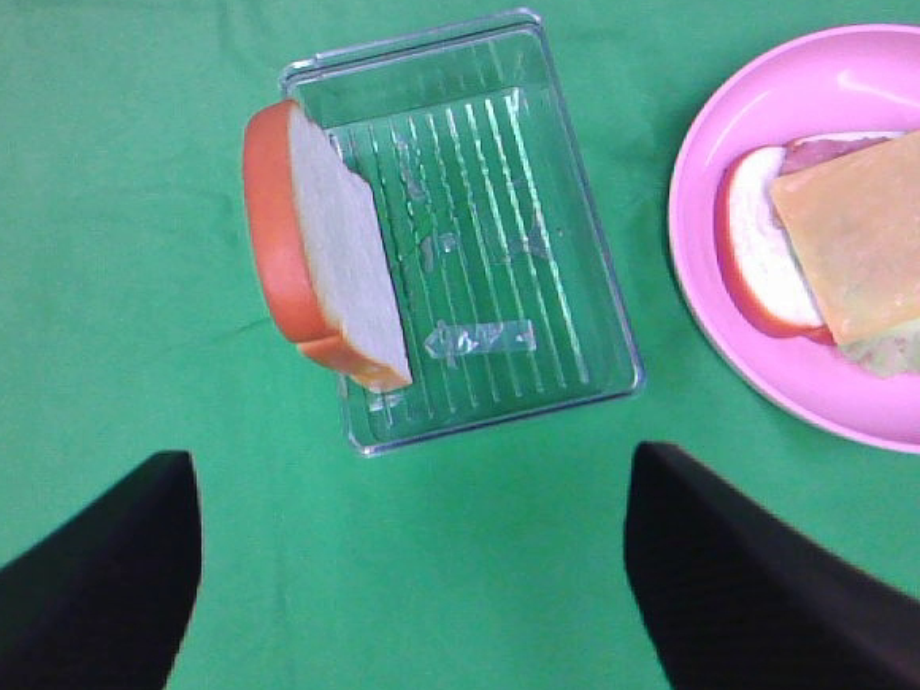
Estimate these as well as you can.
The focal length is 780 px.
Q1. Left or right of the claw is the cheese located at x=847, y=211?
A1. right

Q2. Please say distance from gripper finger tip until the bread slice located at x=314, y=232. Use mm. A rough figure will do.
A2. 180

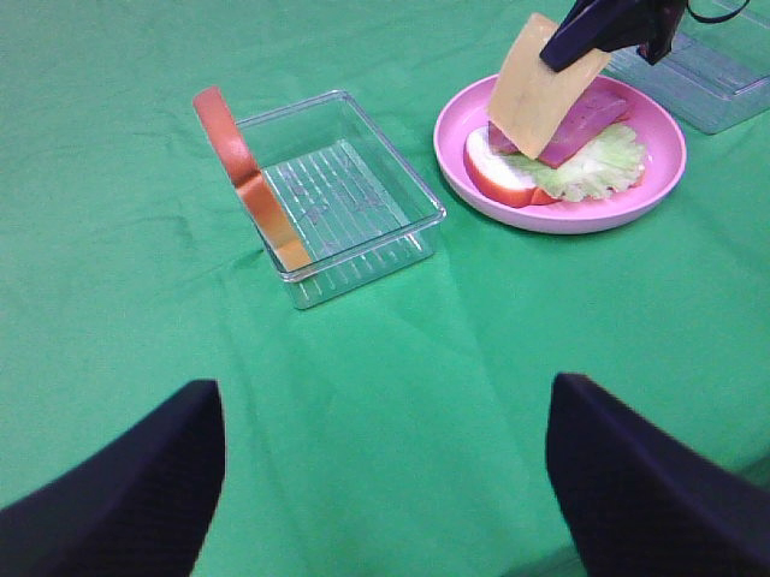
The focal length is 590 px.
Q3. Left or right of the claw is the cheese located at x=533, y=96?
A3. right

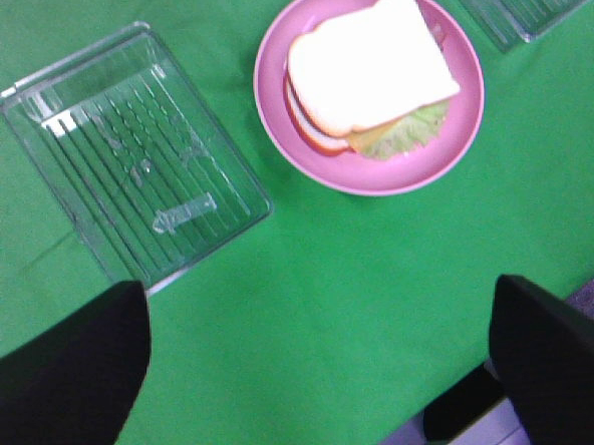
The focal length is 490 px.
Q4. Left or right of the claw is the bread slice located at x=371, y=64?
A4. right

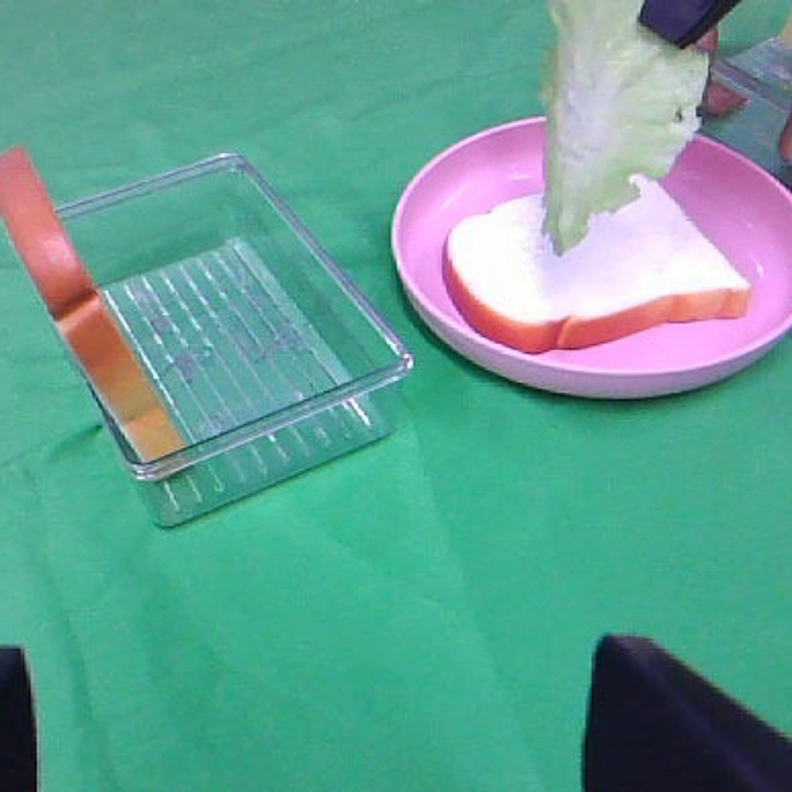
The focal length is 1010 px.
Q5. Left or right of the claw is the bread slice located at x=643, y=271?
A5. right

